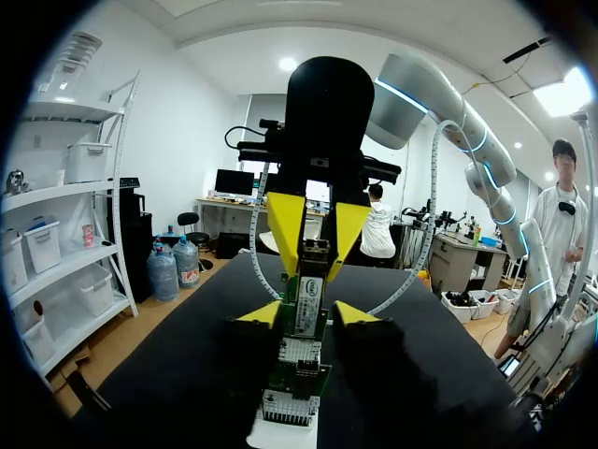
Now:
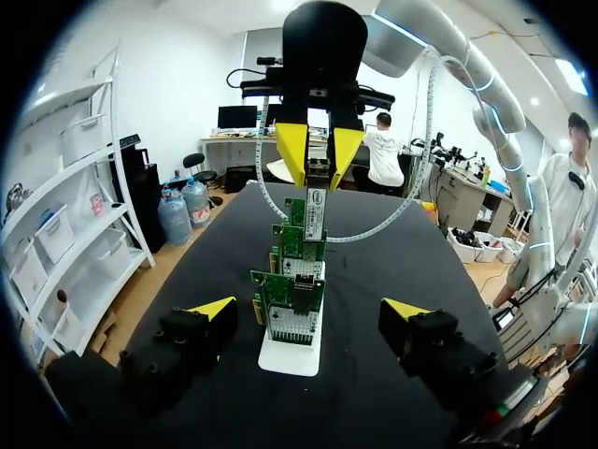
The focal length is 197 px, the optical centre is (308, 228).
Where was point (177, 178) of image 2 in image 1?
[169, 233]
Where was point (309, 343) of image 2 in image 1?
[306, 424]
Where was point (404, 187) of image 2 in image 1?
[395, 258]
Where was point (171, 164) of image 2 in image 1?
[165, 218]
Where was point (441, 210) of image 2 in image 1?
[434, 276]
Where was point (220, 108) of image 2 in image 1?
[219, 171]
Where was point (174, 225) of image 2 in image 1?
[161, 281]
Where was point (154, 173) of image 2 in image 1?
[148, 223]
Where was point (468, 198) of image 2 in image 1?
[460, 260]
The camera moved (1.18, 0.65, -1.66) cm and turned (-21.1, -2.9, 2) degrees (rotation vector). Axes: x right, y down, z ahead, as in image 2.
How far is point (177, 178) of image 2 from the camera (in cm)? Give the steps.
Match in image 1: (169, 233)
Lens distortion: too large to triangulate
Estimated depth ≈ 173.7 cm
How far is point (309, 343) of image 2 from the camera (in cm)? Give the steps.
Match in image 1: (306, 424)
Lens distortion: too large to triangulate
Estimated depth ≈ 21.3 cm
